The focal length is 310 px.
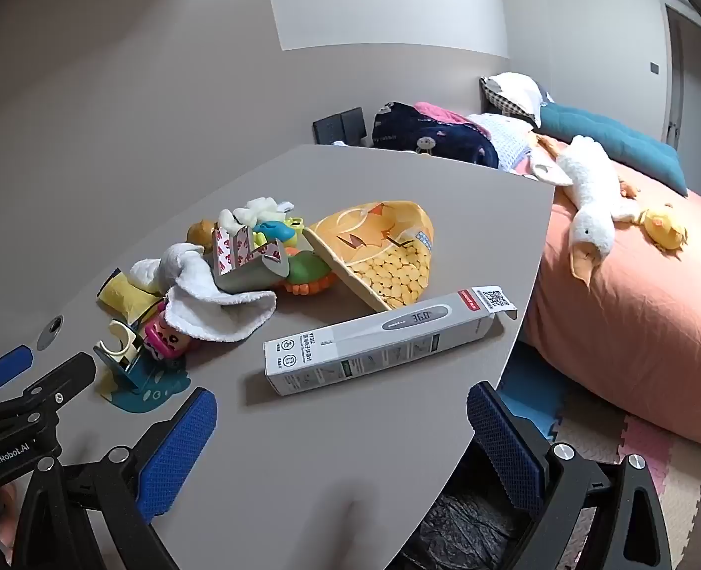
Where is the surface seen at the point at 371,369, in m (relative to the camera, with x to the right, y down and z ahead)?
(0.013, 0.052, 0.182)

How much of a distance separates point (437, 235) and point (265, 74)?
18.16 inches

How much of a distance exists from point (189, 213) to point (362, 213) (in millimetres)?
331

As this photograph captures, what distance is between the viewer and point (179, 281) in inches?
8.18

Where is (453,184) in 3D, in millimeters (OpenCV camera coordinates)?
(135, -132, 368)

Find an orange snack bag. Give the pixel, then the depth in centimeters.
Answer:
(386, 257), 22.4 centimeters

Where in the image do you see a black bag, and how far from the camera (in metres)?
(471, 530), 0.556 metres

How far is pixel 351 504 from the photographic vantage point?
0.13 meters

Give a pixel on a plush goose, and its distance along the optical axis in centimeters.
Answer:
(590, 207), 65.2 centimeters

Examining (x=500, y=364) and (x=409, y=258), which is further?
(x=409, y=258)

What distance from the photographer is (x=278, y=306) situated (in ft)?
0.80

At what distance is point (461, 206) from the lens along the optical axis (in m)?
0.32

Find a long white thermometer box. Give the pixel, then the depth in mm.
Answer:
(381,339), 174 mm

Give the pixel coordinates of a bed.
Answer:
[640,306]

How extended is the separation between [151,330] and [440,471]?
0.21 metres

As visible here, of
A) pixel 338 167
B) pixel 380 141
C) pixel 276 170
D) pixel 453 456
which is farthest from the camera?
pixel 380 141

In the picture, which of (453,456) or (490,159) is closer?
(453,456)

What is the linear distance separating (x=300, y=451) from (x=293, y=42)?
676mm

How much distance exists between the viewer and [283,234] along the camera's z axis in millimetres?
276

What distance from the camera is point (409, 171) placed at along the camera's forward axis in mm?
411

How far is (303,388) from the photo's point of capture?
0.18 meters

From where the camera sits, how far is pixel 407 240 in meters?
0.23
